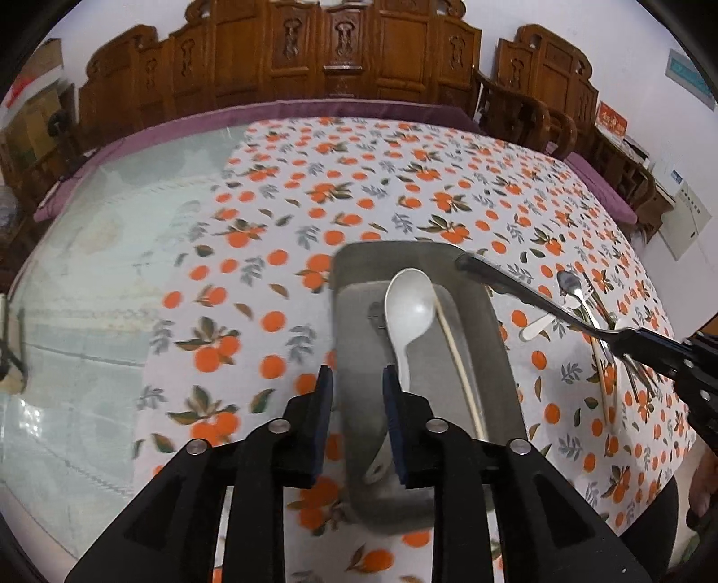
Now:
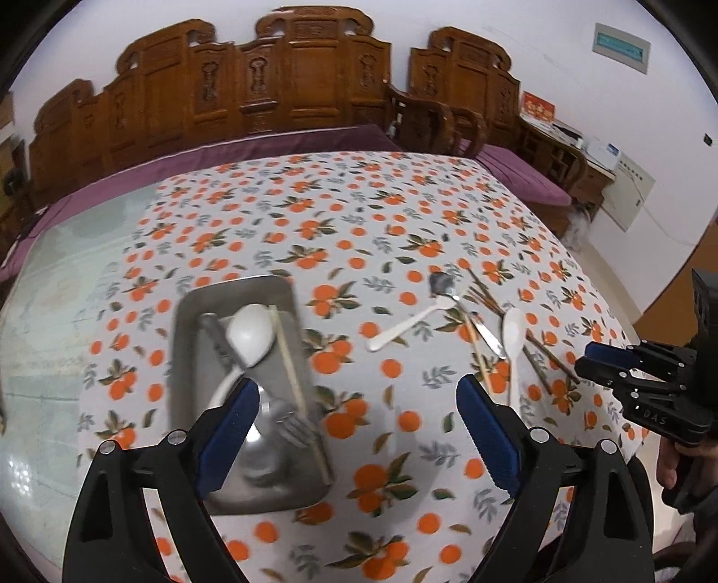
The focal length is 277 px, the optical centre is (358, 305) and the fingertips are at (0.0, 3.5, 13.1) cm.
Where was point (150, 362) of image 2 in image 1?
[262, 326]
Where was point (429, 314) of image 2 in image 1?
[562, 311]
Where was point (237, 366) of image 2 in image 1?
[397, 340]
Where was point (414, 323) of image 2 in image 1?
[553, 318]
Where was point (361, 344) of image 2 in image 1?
[515, 332]
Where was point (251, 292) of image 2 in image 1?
[420, 257]
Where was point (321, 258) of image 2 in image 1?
[464, 234]
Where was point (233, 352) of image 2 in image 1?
[389, 323]
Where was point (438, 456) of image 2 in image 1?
[569, 449]
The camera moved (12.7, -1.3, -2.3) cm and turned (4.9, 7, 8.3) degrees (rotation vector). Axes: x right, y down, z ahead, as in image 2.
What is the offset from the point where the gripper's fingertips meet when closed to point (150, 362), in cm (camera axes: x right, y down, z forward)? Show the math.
In image 1: (262, 326)
Lens distortion: too large to triangulate
Estimated depth ≈ 24.0 cm
Right of the camera ≈ -23.3 cm
Down from the camera ≈ 6.4 cm
From the fingertips = (right, down, depth) − fingertips = (-23.3, 6.4, 24.0) − (0.0, 3.5, 13.1) = (-23.3, 2.9, 10.9) cm
Would closing now pinch that exact spot? no
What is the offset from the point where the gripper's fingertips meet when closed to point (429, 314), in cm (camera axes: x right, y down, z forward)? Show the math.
In image 1: (562, 311)
Lens distortion: too large to triangulate
Estimated depth ≈ 31.5 cm
Right of the camera ≈ 8.3 cm
Down from the camera ≈ 1.0 cm
From the fingertips = (right, down, depth) − fingertips = (8.3, 1.0, 31.5) − (0.0, 3.5, 13.1) = (8.3, -2.5, 18.4) cm
Would closing now pinch that exact spot? no
